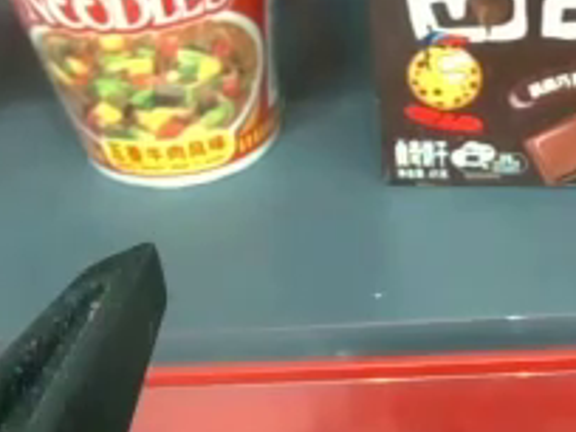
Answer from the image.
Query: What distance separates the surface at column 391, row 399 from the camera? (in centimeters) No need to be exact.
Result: 23 centimeters
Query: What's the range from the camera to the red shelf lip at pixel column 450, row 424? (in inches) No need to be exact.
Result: 9 inches
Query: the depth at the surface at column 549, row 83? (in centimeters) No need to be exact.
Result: 25 centimeters
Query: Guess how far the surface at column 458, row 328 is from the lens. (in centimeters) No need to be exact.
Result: 23 centimeters
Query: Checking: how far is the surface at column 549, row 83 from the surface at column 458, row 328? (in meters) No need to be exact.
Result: 0.08 meters
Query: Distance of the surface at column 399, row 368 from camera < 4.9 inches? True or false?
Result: false
